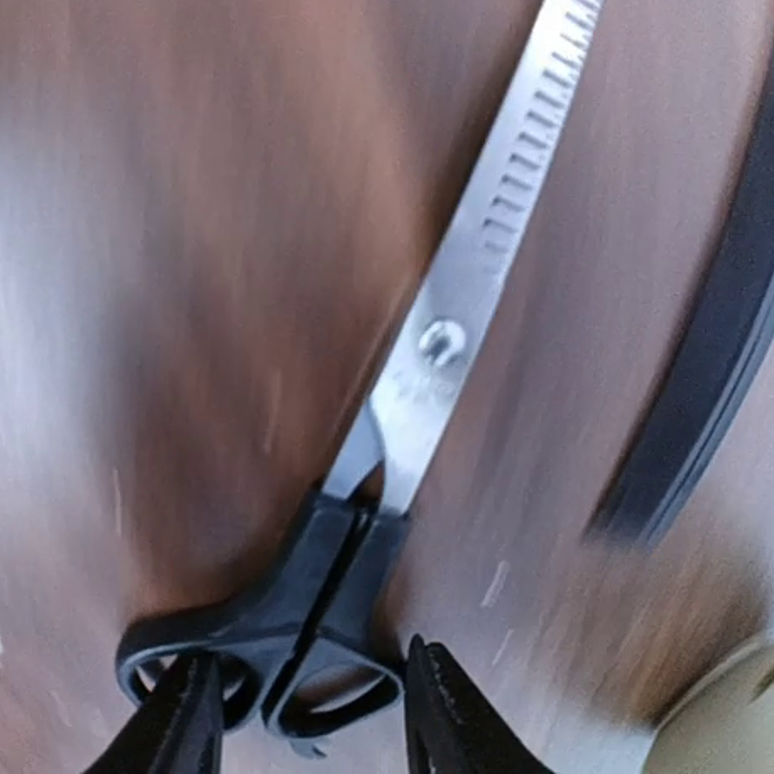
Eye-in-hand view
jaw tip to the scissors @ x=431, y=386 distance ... 5.7 cm
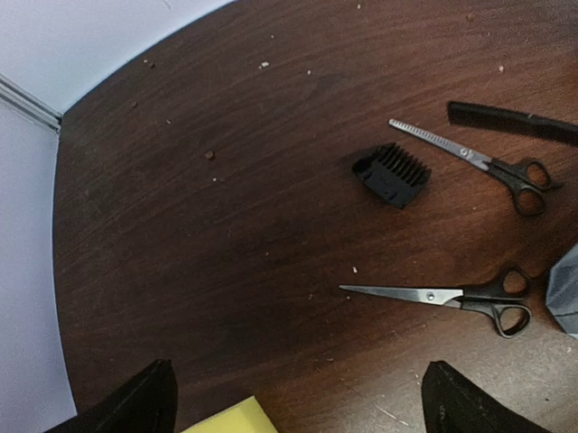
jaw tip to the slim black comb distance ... 27.3 cm
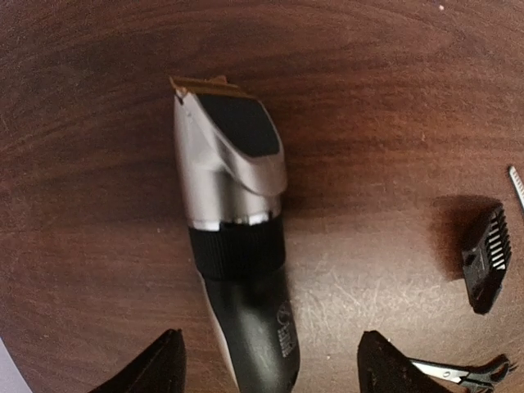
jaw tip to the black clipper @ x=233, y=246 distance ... 4.1 cm
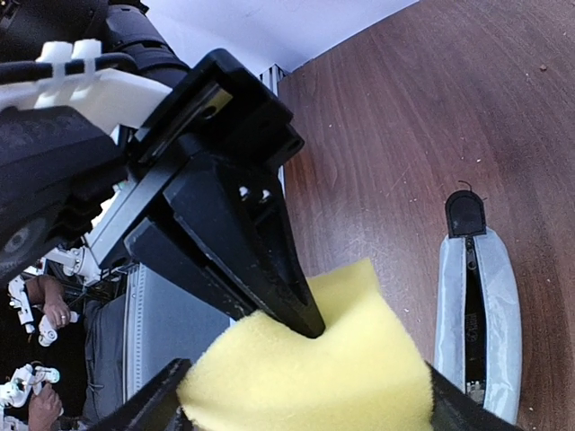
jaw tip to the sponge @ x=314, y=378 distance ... 1.8 cm
